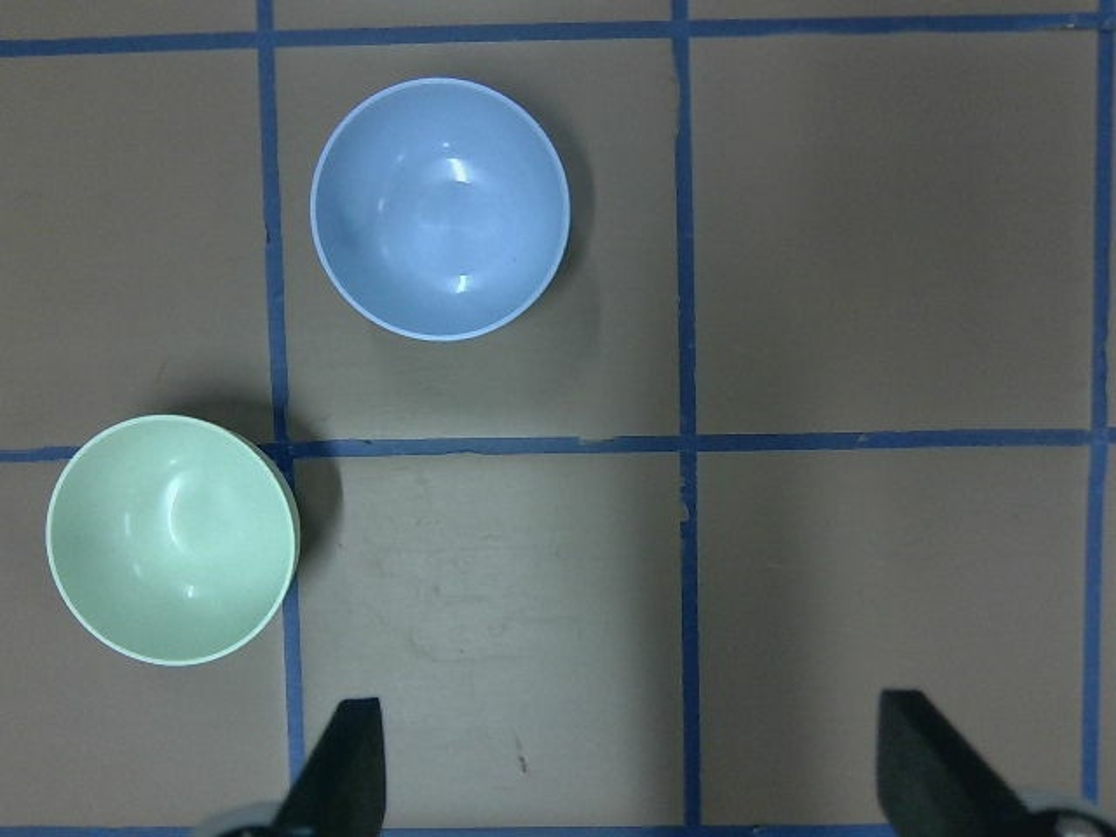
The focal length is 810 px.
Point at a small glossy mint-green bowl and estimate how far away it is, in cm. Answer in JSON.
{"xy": [171, 518], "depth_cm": 48.1}
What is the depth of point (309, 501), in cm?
49.0
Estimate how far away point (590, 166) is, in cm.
47.1
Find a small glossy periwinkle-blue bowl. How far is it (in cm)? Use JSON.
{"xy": [440, 196], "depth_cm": 46.1}
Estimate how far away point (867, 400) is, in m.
0.48
